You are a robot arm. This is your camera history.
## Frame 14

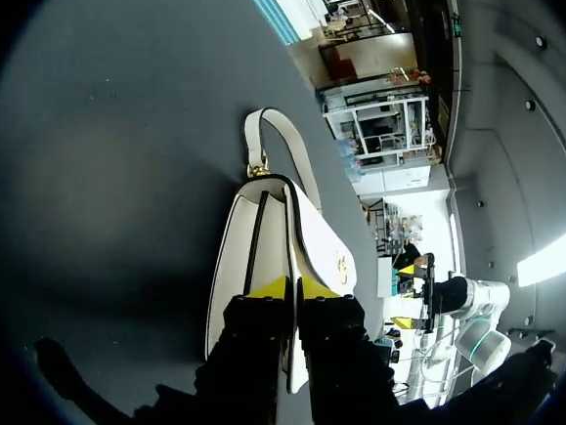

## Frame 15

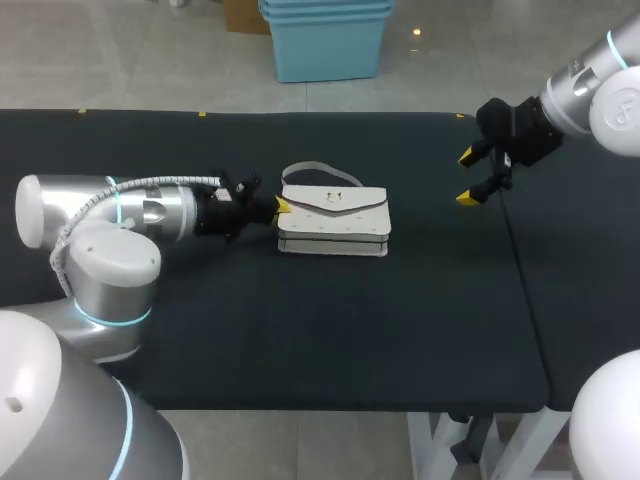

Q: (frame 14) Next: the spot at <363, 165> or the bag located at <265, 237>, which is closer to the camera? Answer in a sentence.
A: It looks like the bag located at <265, 237> is nearer.
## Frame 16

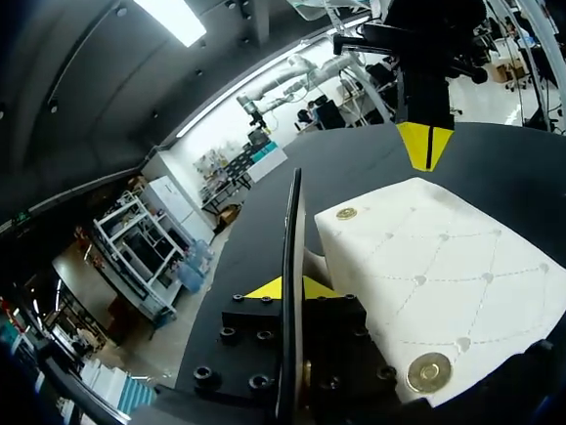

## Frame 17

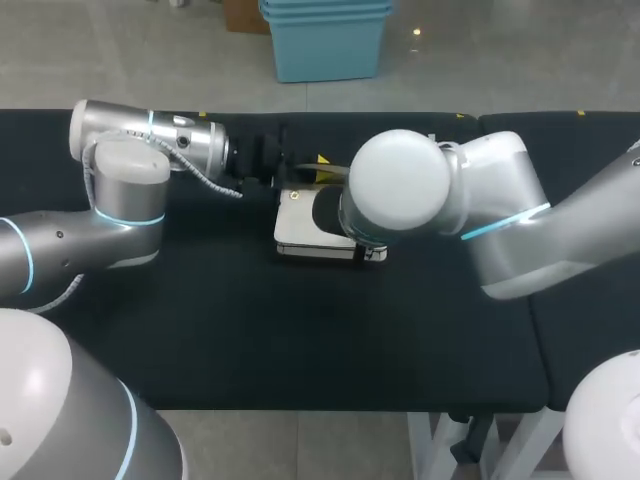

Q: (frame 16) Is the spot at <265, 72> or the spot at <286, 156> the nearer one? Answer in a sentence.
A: The spot at <286, 156> is closer to the camera.
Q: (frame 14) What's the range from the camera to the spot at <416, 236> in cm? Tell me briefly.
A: 510 centimetres.
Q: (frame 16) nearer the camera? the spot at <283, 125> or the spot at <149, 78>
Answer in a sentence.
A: The spot at <149, 78> sits closer.
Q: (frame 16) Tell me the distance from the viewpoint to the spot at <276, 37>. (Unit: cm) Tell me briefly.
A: 425 centimetres, roughly.
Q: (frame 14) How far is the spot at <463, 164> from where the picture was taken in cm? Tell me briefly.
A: About 388 centimetres from the camera.
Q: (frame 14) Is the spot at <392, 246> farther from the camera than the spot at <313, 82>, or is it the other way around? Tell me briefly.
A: The spot at <392, 246>, I'd say.
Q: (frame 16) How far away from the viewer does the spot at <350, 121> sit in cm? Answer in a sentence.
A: Its depth is about 475 centimetres.
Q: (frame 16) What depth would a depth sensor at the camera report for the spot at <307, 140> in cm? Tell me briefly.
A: Close to 171 centimetres.
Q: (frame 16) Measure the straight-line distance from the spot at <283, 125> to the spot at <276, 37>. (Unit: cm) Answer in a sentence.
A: It's about 273 centimetres.
